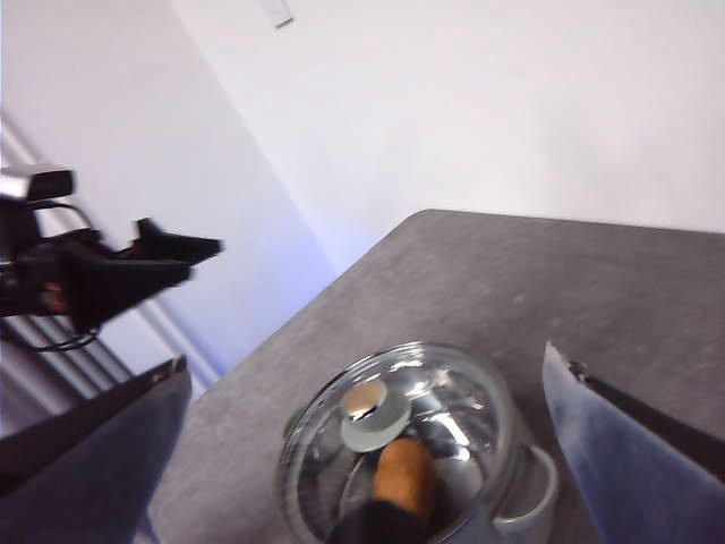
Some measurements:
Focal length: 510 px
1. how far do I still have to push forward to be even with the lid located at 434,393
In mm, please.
338 mm
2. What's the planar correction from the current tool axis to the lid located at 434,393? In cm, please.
right: 6.7 cm, down: 24.3 cm
